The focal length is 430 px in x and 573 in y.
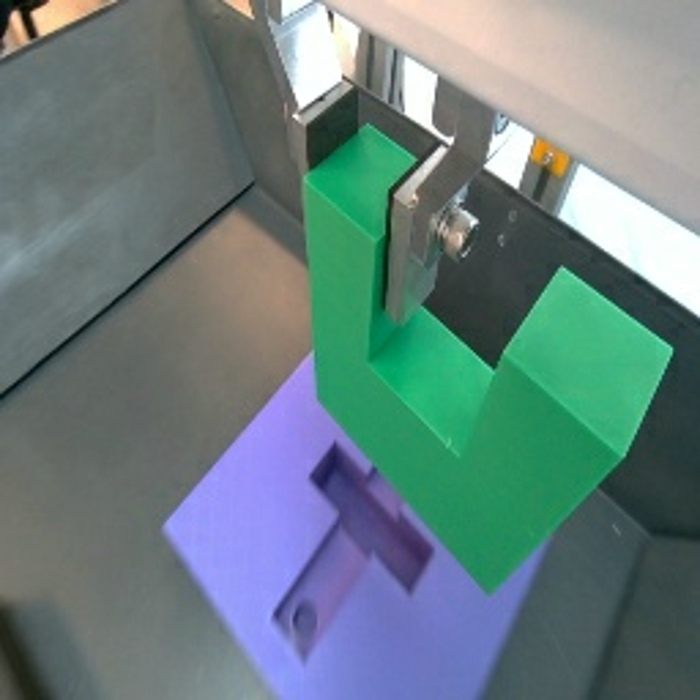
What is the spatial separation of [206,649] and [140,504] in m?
0.12

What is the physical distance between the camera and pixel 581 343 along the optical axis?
0.343ft

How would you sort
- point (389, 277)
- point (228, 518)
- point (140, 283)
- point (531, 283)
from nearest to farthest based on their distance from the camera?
point (389, 277)
point (228, 518)
point (531, 283)
point (140, 283)

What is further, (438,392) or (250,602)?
(250,602)

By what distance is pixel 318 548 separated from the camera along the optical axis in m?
0.33

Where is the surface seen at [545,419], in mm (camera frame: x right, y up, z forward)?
(50, -13, 104)

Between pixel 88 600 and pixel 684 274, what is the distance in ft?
1.95

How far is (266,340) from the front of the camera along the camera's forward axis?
469mm

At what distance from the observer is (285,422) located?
36.8cm

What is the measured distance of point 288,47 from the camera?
0.392 feet

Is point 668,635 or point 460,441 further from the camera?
point 668,635

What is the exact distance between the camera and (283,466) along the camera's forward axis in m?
0.35

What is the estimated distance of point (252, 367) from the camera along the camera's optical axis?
454 millimetres

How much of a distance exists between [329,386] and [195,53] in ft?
1.58

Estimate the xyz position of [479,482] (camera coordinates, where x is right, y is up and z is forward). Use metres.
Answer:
(0.045, -0.033, 0.140)

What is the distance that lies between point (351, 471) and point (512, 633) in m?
0.17

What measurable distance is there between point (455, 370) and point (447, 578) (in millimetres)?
202

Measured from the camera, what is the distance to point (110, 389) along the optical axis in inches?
17.30

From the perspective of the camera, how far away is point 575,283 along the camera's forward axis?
0.11 metres

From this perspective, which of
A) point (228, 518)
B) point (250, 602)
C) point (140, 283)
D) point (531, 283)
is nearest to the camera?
point (250, 602)

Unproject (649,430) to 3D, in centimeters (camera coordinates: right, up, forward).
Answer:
(25.0, -4.9, 34.4)

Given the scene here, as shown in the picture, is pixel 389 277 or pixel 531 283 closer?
pixel 389 277

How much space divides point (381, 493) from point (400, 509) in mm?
26
